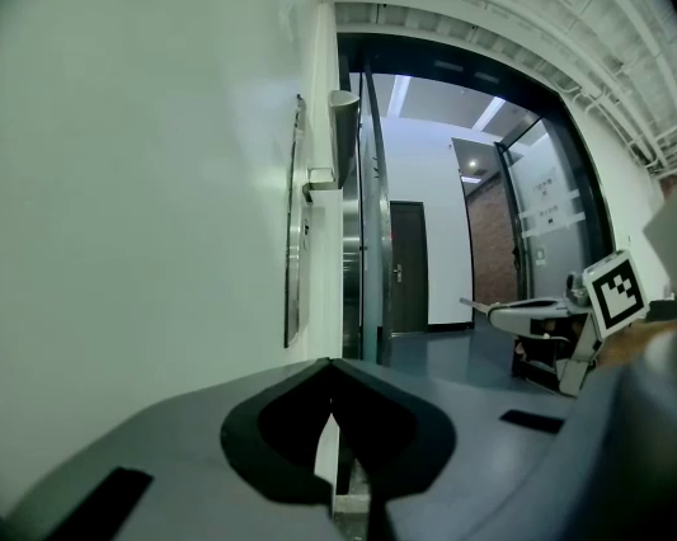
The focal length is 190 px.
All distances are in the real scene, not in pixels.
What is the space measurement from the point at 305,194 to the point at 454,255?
372.1 cm

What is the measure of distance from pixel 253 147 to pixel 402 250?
3361 millimetres

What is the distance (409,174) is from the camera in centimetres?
334.7

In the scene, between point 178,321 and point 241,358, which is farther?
point 241,358

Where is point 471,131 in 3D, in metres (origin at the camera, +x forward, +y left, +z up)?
(3.460, -3.255, 3.286)

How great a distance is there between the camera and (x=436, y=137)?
11.235ft

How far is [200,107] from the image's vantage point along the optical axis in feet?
0.19

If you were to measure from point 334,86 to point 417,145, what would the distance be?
13.291 feet

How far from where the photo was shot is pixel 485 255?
3.32 meters

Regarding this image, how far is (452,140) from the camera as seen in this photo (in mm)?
3482

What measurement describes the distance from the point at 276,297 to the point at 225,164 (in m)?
0.12

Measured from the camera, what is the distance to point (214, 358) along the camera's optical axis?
0.264 ft

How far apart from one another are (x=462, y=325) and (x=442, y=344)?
100.3cm

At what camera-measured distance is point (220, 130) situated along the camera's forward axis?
0.08 metres

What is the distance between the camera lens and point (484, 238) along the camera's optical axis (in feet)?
10.98

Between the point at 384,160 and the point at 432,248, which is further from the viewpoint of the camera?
the point at 432,248

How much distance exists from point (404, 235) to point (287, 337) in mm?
3389

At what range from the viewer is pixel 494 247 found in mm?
3325

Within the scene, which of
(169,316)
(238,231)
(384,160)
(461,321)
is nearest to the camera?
(169,316)

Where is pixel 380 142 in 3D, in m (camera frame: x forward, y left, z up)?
(0.661, -0.170, 0.502)

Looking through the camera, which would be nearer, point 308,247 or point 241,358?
point 241,358

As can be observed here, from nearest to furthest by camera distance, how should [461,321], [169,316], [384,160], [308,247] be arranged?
[169,316] < [308,247] < [384,160] < [461,321]

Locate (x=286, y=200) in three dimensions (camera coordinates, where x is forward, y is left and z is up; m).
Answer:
(0.191, 0.055, 0.075)
